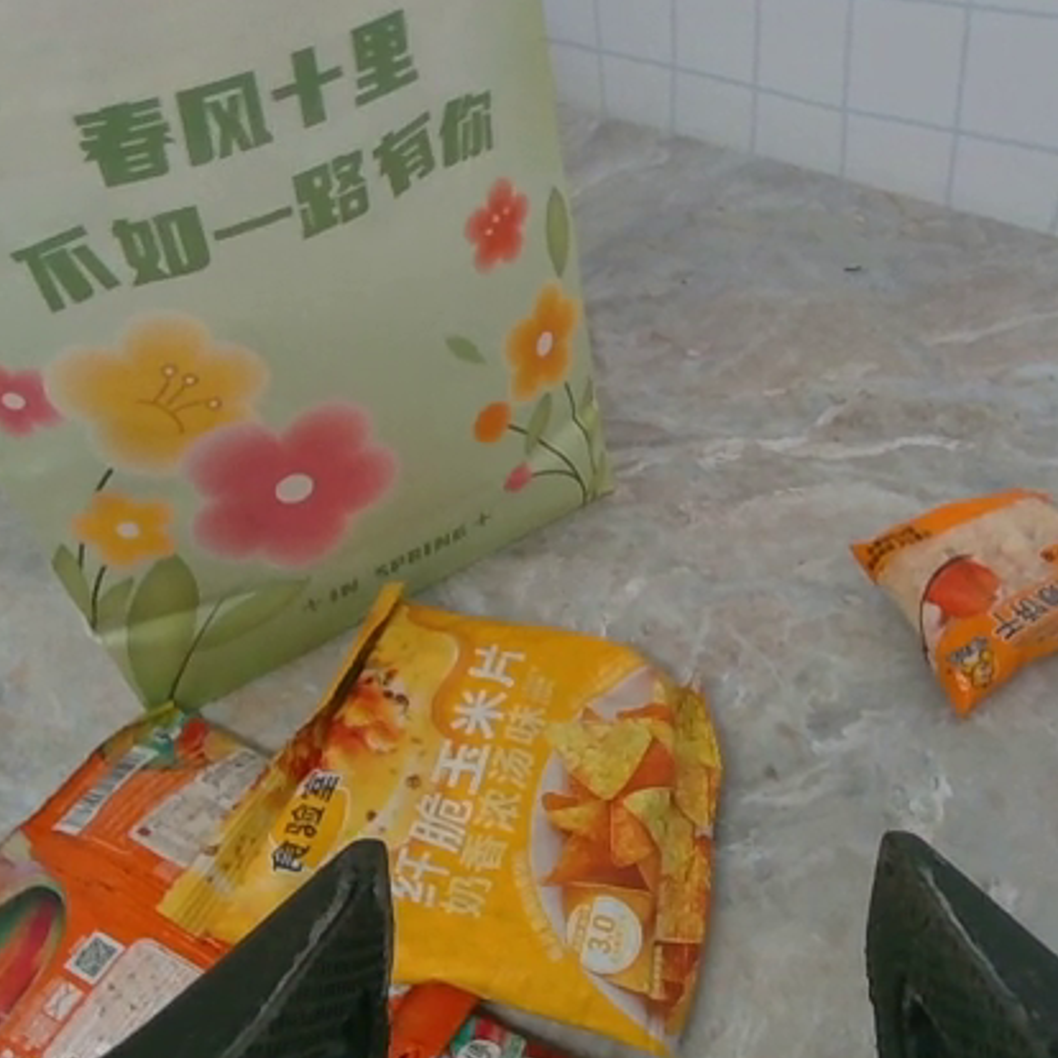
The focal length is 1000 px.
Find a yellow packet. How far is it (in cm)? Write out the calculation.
Location: (532, 773)
Opposite edges: (280, 755), (711, 868)
Size in pixels = √((711 - 280)² + (868 - 755)²) = 446 px
Physical size ≈ 13.4 cm
Distance = focal length × physical size / size in pixels = 1000 × 13.4 / 446 = 30.0 cm
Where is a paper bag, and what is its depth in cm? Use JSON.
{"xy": [190, 190], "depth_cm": 24.3}
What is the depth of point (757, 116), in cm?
69.3
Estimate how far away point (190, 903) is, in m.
0.273
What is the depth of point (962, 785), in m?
0.321
